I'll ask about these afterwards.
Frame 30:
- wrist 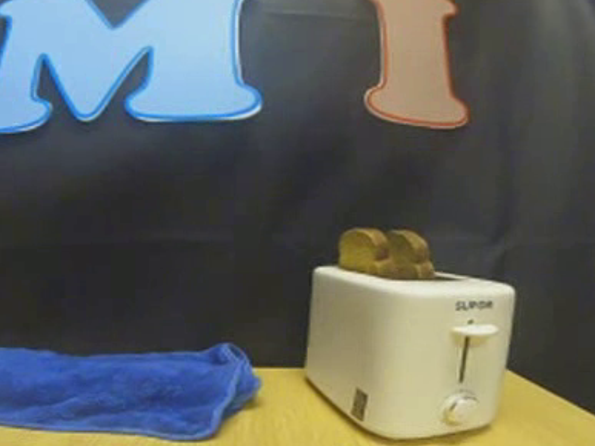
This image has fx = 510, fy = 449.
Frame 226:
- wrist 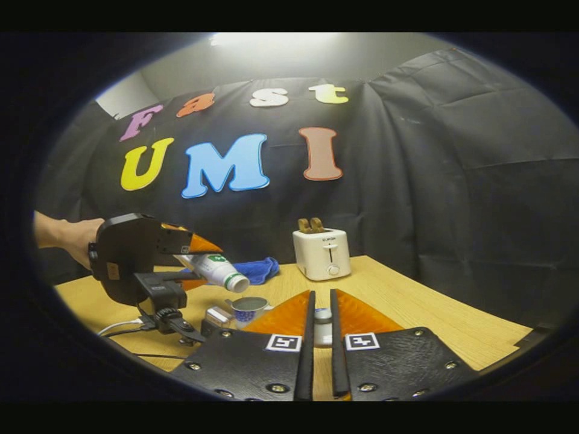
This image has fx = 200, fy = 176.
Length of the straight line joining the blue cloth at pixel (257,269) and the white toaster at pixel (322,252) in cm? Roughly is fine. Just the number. 22
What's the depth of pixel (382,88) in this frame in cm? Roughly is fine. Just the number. 68
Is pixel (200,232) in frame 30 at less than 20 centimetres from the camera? nope
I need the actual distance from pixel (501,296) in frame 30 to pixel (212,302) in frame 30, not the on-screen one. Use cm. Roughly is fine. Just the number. 34
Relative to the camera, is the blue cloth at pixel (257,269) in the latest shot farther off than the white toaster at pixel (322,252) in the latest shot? yep
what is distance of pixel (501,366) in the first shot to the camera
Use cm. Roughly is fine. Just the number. 37
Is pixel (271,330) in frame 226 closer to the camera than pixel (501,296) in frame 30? yep
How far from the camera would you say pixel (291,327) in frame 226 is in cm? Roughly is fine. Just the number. 8
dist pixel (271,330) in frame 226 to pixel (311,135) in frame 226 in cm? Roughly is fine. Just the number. 80
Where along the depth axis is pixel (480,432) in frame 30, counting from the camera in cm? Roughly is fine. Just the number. 37
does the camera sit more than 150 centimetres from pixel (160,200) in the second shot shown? nope
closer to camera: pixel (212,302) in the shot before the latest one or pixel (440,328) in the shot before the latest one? pixel (440,328) in the shot before the latest one
